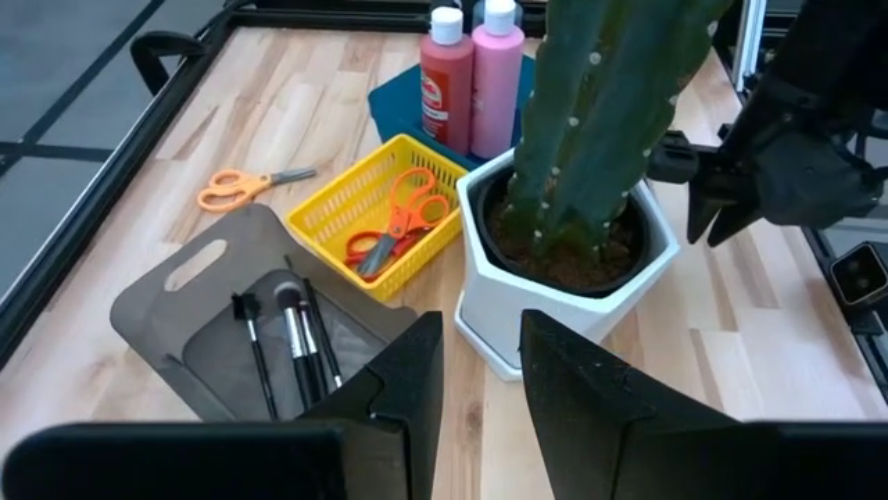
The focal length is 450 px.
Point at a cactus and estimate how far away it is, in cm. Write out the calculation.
Position in the image: (609, 113)
Edges: (535, 78), (659, 136)
Apparent span = √((659 − 535)² + (136 − 78)²) = 137 px
Actual span ≈ 6.3 cm
Distance from the camera = focal length × actual span ÷ apparent span = 450 × 6.3 ÷ 137 = 20.7 cm
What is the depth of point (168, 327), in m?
0.363
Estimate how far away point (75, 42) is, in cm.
230.2
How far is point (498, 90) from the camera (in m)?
0.441
